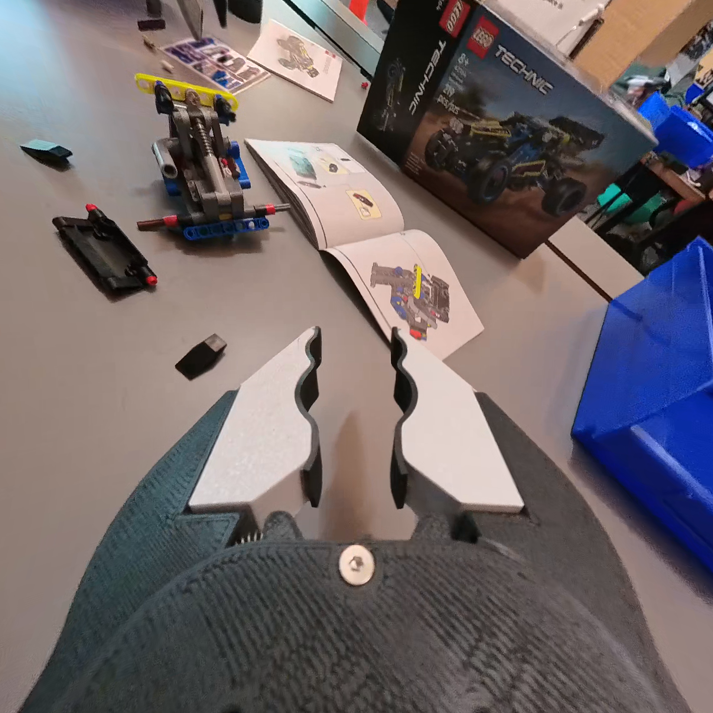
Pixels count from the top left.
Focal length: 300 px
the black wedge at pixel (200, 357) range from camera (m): 0.168
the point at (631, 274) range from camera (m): 0.493
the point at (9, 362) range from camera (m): 0.139
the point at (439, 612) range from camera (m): 0.045
